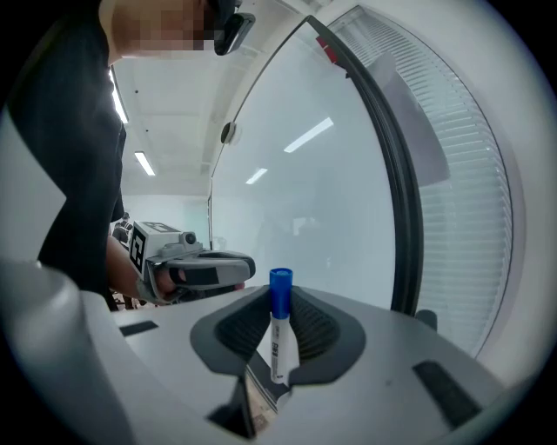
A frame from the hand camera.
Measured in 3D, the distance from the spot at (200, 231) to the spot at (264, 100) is 4596 mm.
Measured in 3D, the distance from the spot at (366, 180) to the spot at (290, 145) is 141 mm.
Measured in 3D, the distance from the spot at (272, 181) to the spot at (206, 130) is 3474 mm.
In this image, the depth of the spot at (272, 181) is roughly 245 mm.
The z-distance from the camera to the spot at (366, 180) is 106 mm.
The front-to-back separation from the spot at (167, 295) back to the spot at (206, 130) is 2331 mm.
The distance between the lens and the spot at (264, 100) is 271 mm.
